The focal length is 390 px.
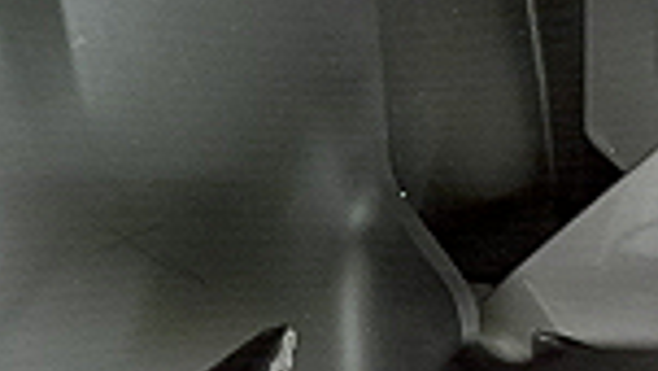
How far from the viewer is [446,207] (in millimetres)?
261

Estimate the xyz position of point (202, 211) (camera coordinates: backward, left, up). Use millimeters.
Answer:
(-145, 47, -10)

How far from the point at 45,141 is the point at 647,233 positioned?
200 mm

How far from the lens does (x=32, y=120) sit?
0.116 metres

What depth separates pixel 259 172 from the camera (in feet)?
0.511

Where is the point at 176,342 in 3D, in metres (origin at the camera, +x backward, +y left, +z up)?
(-0.141, 0.055, -0.057)

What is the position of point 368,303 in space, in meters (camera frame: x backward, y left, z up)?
(-0.180, -0.018, -0.055)

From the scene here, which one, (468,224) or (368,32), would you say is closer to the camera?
(368,32)

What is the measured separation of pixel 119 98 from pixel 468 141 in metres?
0.212

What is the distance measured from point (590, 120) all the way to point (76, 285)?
0.337 meters

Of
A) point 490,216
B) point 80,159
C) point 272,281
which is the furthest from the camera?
point 490,216

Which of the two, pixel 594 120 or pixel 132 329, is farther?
pixel 594 120

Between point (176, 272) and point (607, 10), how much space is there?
1.152 feet

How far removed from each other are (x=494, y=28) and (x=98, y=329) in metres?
0.290

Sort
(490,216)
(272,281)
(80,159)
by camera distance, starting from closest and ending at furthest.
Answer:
(80,159)
(272,281)
(490,216)

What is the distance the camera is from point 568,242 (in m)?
0.149

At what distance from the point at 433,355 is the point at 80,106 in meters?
0.166

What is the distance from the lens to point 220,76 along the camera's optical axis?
0.145 metres

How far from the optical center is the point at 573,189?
0.303 m

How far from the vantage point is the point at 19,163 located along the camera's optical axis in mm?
115

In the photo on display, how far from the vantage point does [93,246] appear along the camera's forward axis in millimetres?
126

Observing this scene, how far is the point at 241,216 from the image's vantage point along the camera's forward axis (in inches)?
6.03

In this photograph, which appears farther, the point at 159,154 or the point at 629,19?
the point at 629,19
